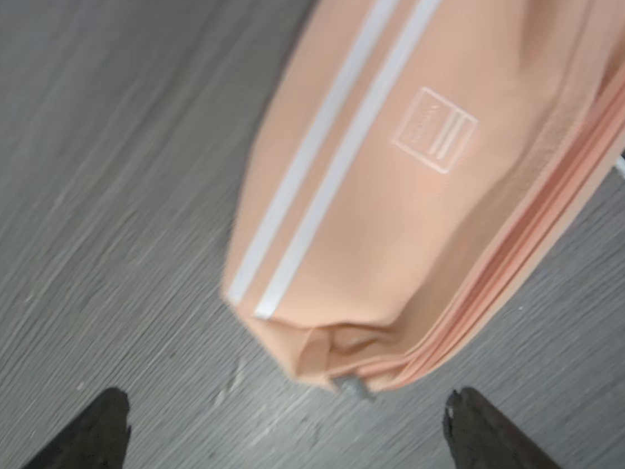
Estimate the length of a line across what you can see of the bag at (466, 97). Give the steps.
True size ≈ 12.1 cm
Edges: (311, 15), (606, 171)
Apparent size = sqrt((606 - 311)^2 + (171 - 15)^2) = 334 px
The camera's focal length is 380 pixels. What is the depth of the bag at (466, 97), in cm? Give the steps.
Distance from the camera = focal length * true size / apparent size = 380 * 12.1 / 334 = 13.8 cm
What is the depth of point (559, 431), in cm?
18.1
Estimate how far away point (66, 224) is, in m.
0.185
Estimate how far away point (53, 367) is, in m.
0.205
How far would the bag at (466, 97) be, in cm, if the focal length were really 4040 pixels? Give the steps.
Distance from the camera = focal length * true size / apparent size = 4040 * 12.1 / 334 = 146.4 cm
